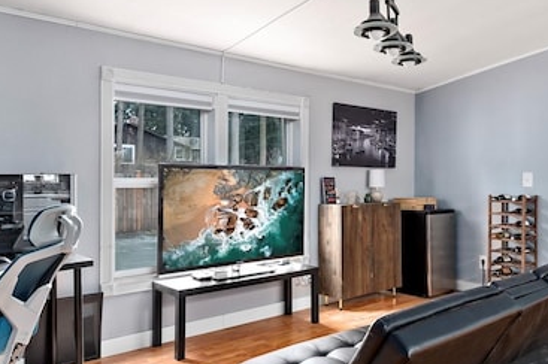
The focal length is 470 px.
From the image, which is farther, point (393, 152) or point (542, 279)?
point (393, 152)

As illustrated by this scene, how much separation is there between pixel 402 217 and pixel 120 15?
346 centimetres

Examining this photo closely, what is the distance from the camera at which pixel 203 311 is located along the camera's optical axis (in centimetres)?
395

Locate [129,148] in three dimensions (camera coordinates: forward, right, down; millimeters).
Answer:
(3730, -1080, -258)

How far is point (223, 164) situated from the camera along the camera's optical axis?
12.7 ft

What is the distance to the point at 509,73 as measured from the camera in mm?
4787

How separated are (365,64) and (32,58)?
9.06 feet

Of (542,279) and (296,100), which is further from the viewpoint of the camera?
(296,100)

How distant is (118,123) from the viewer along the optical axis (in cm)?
369

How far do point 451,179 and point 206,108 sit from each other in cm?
298

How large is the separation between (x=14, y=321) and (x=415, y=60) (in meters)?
2.35

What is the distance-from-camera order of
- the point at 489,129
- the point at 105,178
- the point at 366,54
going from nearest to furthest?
1. the point at 105,178
2. the point at 366,54
3. the point at 489,129

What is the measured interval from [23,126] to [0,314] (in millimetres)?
1357

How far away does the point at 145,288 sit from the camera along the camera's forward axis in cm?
370

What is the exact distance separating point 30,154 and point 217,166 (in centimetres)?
123

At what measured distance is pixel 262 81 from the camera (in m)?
4.28

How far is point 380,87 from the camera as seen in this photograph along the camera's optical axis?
5.26 m

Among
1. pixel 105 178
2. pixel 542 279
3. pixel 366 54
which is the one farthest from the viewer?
pixel 366 54

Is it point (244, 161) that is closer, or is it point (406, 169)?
point (244, 161)

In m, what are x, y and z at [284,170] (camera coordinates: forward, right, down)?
(4.12, 0.11, -0.10)

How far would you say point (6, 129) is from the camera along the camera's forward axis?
3160 millimetres

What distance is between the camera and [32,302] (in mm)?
2333

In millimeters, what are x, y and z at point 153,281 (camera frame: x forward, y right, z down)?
(3690, -892, 746)
